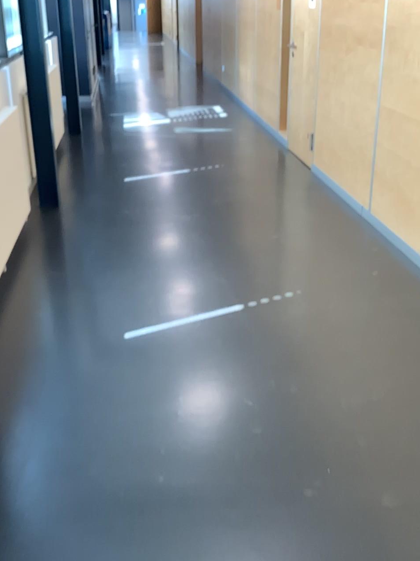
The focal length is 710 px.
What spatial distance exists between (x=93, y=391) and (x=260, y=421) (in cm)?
72

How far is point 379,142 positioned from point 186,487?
3111 millimetres

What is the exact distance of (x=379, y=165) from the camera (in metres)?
4.80

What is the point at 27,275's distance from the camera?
4251 mm

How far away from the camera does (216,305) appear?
3836 millimetres

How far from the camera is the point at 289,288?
4.07 meters

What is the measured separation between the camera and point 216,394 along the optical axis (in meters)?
2.97

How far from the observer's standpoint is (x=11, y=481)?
242 centimetres

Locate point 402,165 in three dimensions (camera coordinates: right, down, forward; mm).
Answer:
(1185, -705, 4422)

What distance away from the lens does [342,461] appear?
8.33ft

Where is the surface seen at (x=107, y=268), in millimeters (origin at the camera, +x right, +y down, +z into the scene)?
(-633, -72, 4378)

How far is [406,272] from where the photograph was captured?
4.32 meters

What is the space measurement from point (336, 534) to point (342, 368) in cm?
109

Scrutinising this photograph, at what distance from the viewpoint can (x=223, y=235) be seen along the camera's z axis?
4998mm

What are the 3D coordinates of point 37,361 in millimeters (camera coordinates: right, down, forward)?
(-786, 370, 3225)
